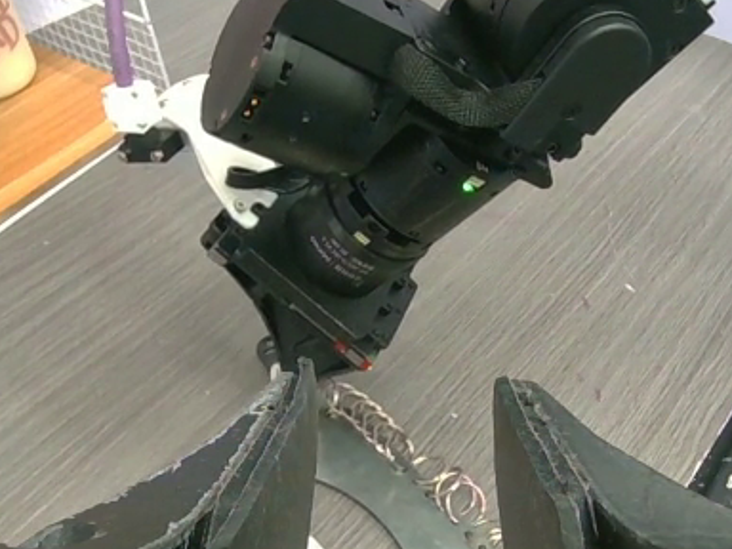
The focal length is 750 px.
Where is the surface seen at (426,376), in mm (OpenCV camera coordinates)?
(37, 61, 447)

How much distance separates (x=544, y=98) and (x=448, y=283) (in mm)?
260

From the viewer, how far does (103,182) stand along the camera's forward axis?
0.582m

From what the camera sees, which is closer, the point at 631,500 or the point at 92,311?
the point at 631,500

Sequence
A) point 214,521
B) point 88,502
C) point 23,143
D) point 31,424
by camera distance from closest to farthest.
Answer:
point 214,521 → point 88,502 → point 31,424 → point 23,143

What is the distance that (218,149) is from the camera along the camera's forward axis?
333 millimetres

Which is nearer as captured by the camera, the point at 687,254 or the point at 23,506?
the point at 23,506

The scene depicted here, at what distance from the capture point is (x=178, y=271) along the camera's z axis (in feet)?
1.693

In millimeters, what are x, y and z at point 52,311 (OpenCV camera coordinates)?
(-200, 24, 495)

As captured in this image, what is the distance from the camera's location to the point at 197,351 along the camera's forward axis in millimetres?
467

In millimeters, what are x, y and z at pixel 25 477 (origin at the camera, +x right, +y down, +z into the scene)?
(-183, 110, 414)

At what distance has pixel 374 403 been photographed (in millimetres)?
435

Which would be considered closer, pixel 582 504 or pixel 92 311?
pixel 582 504

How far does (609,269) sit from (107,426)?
33.2 centimetres

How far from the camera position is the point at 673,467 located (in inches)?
15.61

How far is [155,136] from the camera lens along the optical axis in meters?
0.334

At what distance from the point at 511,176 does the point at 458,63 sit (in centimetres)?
5.1

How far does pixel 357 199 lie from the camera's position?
31.0 cm

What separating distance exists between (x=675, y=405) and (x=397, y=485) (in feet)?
0.562

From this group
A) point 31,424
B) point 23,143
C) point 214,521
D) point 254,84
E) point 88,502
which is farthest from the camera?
point 23,143

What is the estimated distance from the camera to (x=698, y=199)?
550 millimetres

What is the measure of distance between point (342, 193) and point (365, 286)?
0.049 m

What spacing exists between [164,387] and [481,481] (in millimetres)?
193
